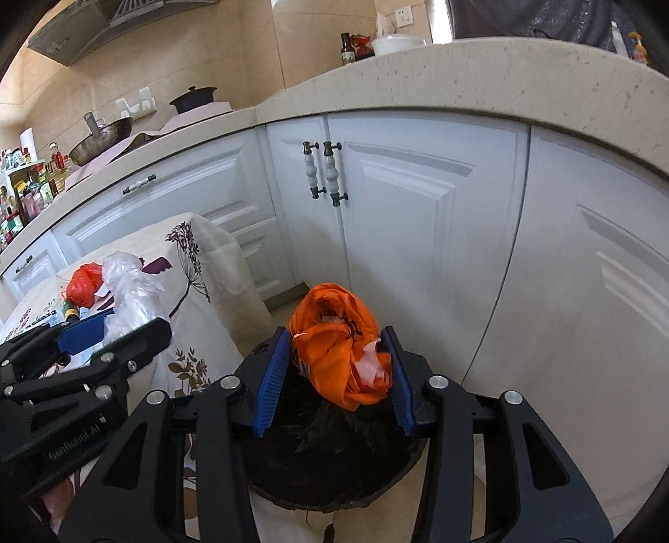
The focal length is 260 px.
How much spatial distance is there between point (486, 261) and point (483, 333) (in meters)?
0.099

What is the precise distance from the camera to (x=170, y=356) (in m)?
0.238

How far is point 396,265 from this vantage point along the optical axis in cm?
40.1

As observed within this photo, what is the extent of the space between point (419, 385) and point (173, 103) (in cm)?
116.3

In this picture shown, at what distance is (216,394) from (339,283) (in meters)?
0.605

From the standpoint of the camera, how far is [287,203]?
0.800m

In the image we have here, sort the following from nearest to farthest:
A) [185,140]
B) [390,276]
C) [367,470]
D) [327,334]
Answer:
[327,334] < [367,470] < [390,276] < [185,140]

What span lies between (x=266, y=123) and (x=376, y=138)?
0.513 m

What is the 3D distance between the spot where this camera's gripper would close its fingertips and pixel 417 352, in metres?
0.373

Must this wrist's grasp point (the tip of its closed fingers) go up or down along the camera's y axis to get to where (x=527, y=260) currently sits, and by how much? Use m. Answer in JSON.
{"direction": "up", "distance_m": 0.044}

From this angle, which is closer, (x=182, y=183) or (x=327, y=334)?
(x=327, y=334)

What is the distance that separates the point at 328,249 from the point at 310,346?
0.551m

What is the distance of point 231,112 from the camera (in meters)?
0.636

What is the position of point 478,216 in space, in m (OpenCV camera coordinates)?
(0.144, -0.054, 0.228)

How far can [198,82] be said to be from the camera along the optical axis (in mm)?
876

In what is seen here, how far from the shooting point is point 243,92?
3.337 ft

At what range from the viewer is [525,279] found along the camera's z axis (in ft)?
0.656

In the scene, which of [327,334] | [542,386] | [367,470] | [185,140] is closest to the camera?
[327,334]

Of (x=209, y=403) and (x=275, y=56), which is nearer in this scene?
(x=209, y=403)

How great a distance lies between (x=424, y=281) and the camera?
35.2 centimetres

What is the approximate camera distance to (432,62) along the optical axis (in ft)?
0.500

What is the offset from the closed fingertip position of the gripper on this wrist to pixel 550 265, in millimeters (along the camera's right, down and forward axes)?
(188, -40, 40)

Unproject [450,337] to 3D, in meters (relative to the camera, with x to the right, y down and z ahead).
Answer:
(0.168, 0.100, 0.344)

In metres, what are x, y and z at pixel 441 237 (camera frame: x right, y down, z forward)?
(0.126, -0.039, 0.290)

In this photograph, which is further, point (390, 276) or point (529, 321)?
point (390, 276)

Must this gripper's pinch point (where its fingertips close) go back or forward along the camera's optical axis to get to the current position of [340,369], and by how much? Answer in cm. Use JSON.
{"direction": "back", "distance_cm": 3.5}

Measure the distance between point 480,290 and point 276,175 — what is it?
2.357 feet
